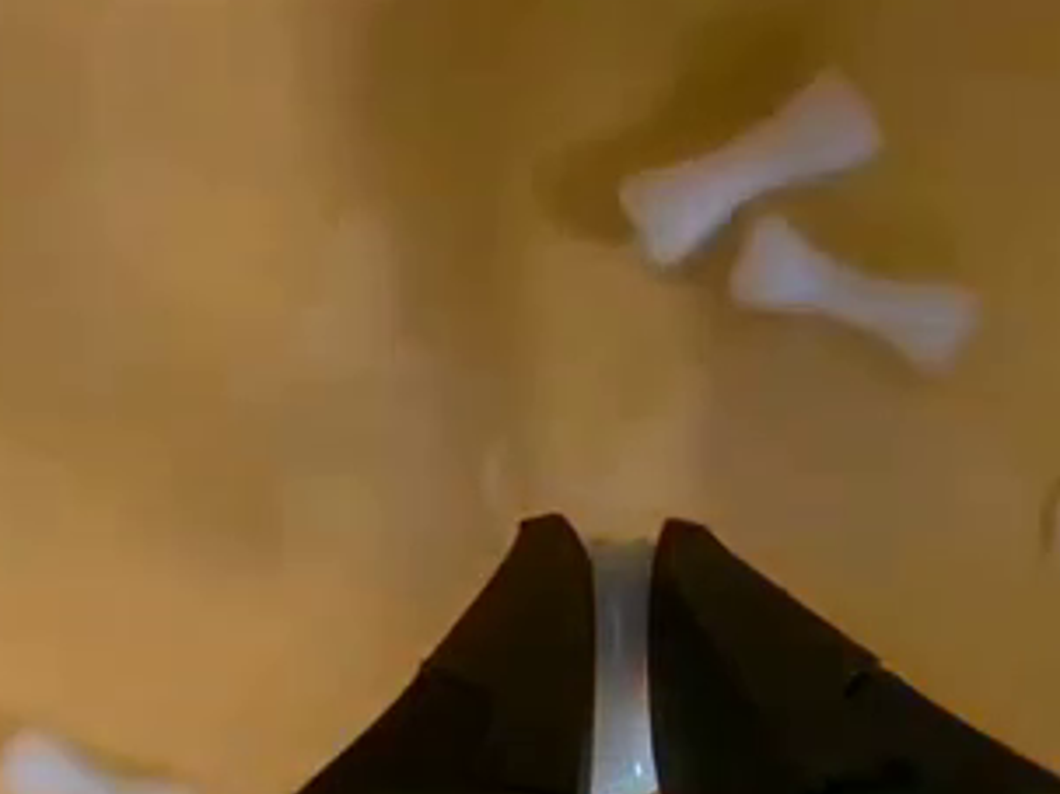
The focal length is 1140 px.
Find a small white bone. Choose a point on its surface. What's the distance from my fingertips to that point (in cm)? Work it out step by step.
Where the fingertips would meet: pixel (638, 569), depth ≈ 10.9 cm
Small white bone: pixel (813, 138), depth ≈ 10.6 cm
Forward = object depth − fingertip depth = 10.6 − 10.9 = -0.3 cm
Right of the fingertips ≈ 1.6 cm
Down from the fingertips ≈ -4.1 cm
Straight-line distance = √(forward² + right² + down²) = √((-0.3)² + 1.6² + (-4.1)²) = 4.4 cm
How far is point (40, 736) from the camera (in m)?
0.14
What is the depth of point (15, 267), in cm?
11.5
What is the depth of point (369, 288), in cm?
11.5
